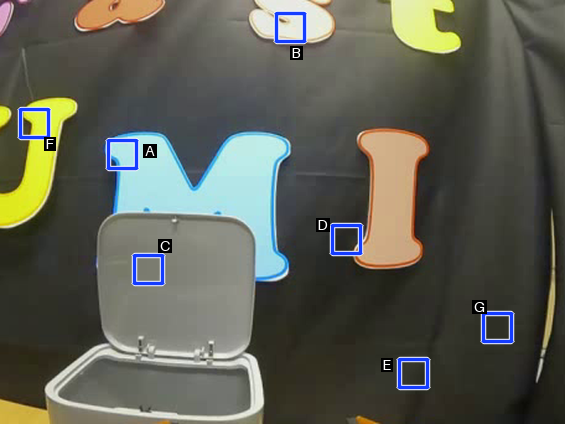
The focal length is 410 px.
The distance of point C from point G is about 0.659 metres.
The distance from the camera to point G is 0.673 metres.
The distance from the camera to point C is 0.430 metres.
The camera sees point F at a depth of 0.681 metres.
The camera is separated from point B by 0.764 metres.
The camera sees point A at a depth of 0.686 metres.
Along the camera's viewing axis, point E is 0.739 metres out.
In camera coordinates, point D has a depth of 0.728 metres.
